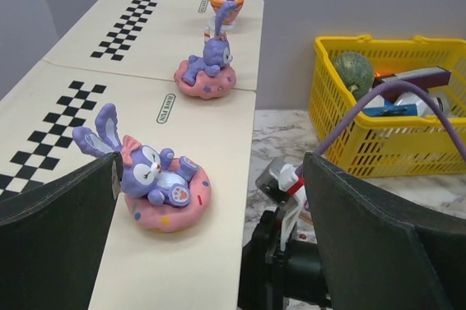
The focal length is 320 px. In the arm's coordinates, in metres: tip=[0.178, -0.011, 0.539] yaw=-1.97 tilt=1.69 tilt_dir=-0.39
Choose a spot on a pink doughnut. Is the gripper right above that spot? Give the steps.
Pink doughnut: at (165, 218)
Where the gripper would land: (204, 255)
Gap right in the picture ≈ -0.027 m
Gap up in the picture ≈ 0.018 m
Picture right, in the arm's axes = (cos(yaw), sin(yaw)) = (cos(-1.97), sin(-1.97)) = (-0.389, -0.921)
Picture up, in the arm's axes = (-sin(yaw), cos(yaw)) = (0.921, -0.389)
Move = gap right × picture right + gap up × picture up = -0.027 × (-0.389, -0.921) + 0.018 × (0.921, -0.389) = (0.027, 0.018) m
Goal = tip + move = (0.178, -0.011) + (0.027, 0.018) = (0.205, 0.007) m
Length of the move = √(0.027² + 0.018²) = 0.032 m
Lined up (within 0.02 m)? 0.032 ≥ 0.02, so no
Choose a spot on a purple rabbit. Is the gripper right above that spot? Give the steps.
Purple rabbit: at (149, 178)
Where the gripper would land: (204, 255)
Gap right in the picture ≈ -0.039 m
Gap up in the picture ≈ 0.034 m
Picture right, in the arm's axes = (cos(yaw), sin(yaw)) = (cos(-1.97), sin(-1.97)) = (-0.389, -0.921)
Picture up, in the arm's axes = (-sin(yaw), cos(yaw)) = (0.921, -0.389)
Move = gap right × picture right + gap up × picture up = -0.039 × (-0.389, -0.921) + 0.034 × (0.921, -0.389) = (0.046, 0.023) m
Goal = tip + move = (0.178, -0.011) + (0.046, 0.023) = (0.224, 0.012) m
Length of the move = √(0.046² + 0.023²) = 0.051 m
Lined up (within 0.02 m)? 0.051 ≥ 0.02, so no
